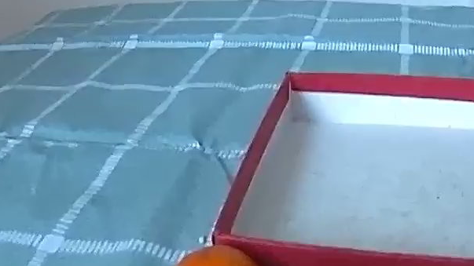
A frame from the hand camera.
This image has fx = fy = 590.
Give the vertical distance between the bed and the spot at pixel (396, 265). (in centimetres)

2.9 cm

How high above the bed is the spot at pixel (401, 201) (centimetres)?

0.0 cm

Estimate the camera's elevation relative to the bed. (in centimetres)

17.4 cm

